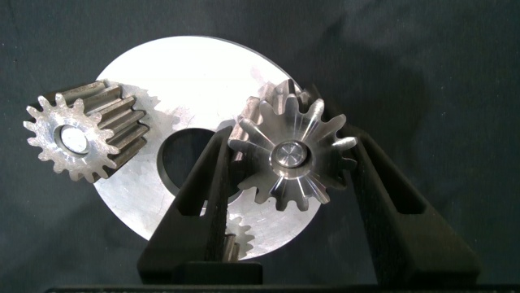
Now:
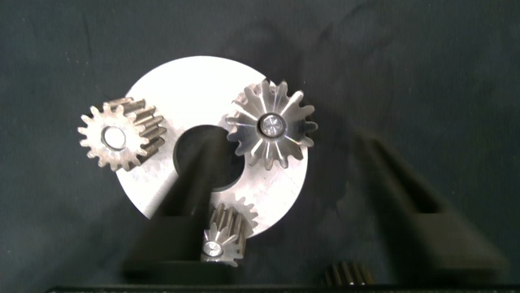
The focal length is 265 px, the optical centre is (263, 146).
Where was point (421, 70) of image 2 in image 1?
[464, 89]
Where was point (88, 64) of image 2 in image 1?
[17, 48]
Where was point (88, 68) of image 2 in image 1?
[18, 54]
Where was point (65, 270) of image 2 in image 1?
[26, 270]
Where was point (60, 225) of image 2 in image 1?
[14, 227]
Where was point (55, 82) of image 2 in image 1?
out of view
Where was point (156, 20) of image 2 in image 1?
out of view
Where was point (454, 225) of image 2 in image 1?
on the gripper
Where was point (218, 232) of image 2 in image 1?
hidden
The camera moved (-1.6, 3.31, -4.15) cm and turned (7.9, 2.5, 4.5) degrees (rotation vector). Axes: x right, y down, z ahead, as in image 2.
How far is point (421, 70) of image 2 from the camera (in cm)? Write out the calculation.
In image 1: (464, 89)
Lens distortion: small
Without the rotation = (464, 89) rotated by (-7.9, -2.5, -4.5) degrees = (439, 113)
Disparity in y = 113 − 70 = 43 px
Pixels from centre = 113 − 146 = -33 px
Depth = (focal length × move down − pixels from centre × move ahead) / disparity = (265 × 3.31 − (-33) × (-4.15)) / 43 = (877.15 − 136.95) / 43 = 740.2 / 43 = 17.2 cm
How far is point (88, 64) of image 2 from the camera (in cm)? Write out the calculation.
In image 1: (17, 48)
Lens distortion: small
Without the rotation = (17, 48) rotated by (-7.9, -2.5, -4.5) degrees = (-2, 104)
Disparity in x = -2 − 88 = -90 px
Pixels from centre = -2 − 263 = -265 px
Depth = (focal length × move right − pixels from centre × move ahead) / disparity = (265 × (-1.6) − (-265) × (-4.15)) / (-90) = (-424 − 1099.75) / (-90) = -1523.75 / (-90) = 16.9 cm
